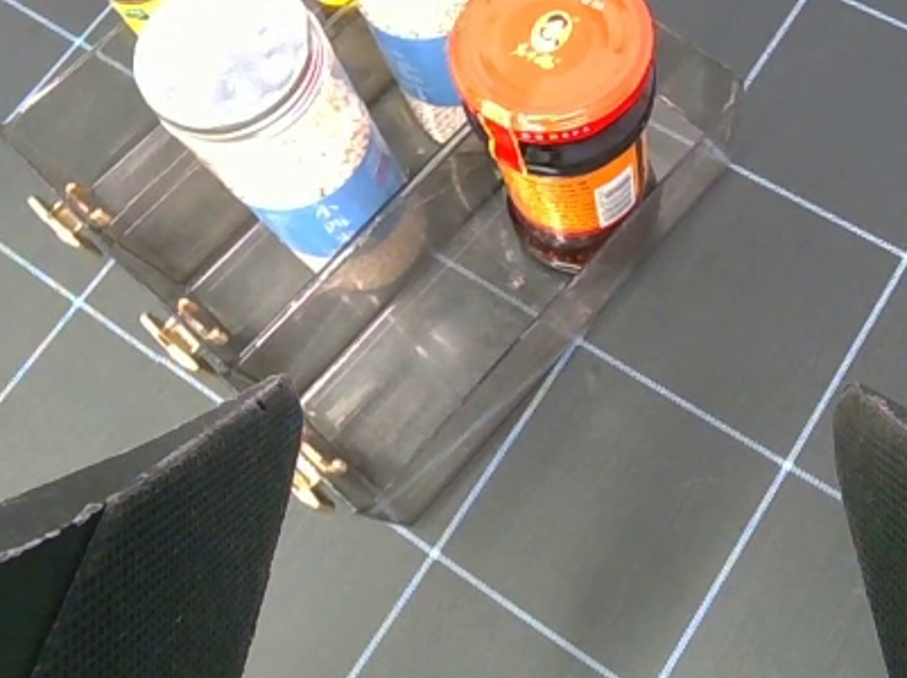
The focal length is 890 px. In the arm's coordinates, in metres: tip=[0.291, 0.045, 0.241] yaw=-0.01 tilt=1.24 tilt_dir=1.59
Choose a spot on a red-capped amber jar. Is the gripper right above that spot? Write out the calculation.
Red-capped amber jar: pixel (555, 41)
Where the gripper would land: (613, 545)
Gap right in the picture ~ -0.012 m
Gap up in the picture ~ 0.140 m
Picture right, in the arm's axes = (cos(yaw), sin(yaw)) = (cos(-0.01), sin(-0.01)) = (1.000, -0.010)
Picture up, in the arm's axes = (-sin(yaw), cos(yaw)) = (0.010, 1.000)
Move = gap right * picture right + gap up * picture up = -0.012 * (1.000, -0.010) + 0.140 * (0.010, 1.000) = (-0.011, 0.140) m
New position = tip + move = (0.291, 0.045) + (-0.011, 0.140) = (0.280, 0.185) m
Distance to move = sqrt((-0.011)**2 + 0.140**2) = 0.140 m
Lined up (within 0.02 m)? 0.140 >= 0.02, so no
